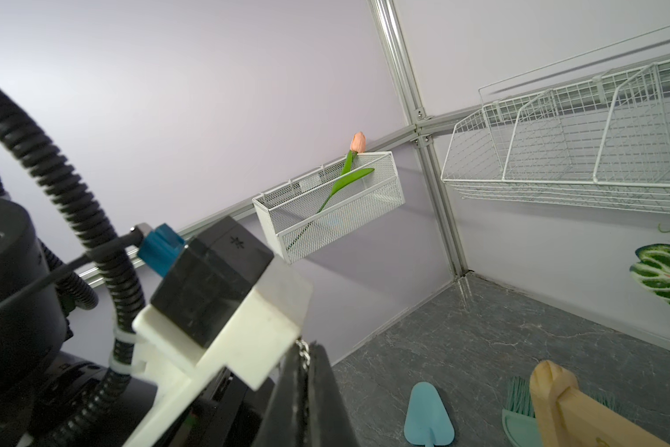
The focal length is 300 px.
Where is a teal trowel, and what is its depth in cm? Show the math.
Pixel: (428, 429)
Opposite edges: (405, 436), (448, 416)
Span in the image = sqrt((448 - 405)^2 + (436 - 416)^2) = 47 px
True span ≈ 7.2 cm
Depth = focal length * true span / span in the image = 300 * 7.2 / 47 = 46.0 cm
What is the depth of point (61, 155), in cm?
8.9
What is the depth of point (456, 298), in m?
0.704
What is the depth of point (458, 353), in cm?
56.8
